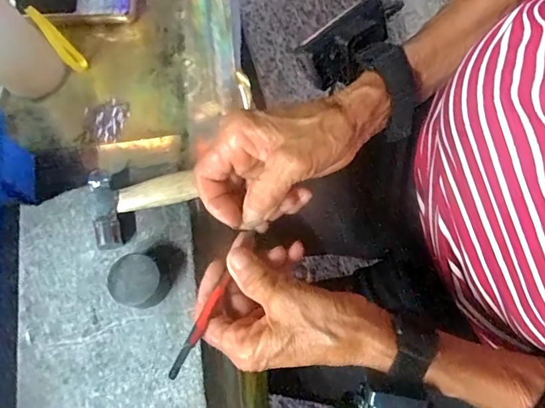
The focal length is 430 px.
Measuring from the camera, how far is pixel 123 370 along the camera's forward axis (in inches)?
12.57

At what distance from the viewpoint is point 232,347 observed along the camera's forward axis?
25.4 centimetres

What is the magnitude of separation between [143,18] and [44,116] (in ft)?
0.46

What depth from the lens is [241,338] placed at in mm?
253

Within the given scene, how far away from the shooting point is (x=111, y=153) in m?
0.44

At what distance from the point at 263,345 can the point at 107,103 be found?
0.32 meters

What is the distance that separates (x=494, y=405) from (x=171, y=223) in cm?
26.1

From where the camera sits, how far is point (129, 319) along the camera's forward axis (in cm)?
33.1

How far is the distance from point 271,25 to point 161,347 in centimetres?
97.9

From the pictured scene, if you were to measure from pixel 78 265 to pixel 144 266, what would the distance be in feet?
0.22

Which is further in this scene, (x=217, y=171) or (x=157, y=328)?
(x=157, y=328)

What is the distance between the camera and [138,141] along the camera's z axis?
0.44 m

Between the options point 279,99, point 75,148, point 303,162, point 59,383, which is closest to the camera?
point 303,162

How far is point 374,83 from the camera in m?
0.28

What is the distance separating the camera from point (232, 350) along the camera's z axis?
25.3cm

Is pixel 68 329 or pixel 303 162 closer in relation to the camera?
pixel 303 162

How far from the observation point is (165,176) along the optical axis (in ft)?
1.15

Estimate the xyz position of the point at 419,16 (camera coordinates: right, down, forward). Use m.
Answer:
(0.362, -0.457, 1.064)

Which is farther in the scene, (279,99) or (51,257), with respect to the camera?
(279,99)

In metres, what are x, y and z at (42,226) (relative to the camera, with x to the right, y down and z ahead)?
(-0.177, 0.020, 0.365)

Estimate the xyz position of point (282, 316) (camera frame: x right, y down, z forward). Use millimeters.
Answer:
(6, 65, 244)

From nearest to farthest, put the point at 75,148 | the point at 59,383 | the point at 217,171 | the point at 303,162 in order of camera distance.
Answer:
the point at 303,162, the point at 217,171, the point at 59,383, the point at 75,148

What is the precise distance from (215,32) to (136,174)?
0.678 ft
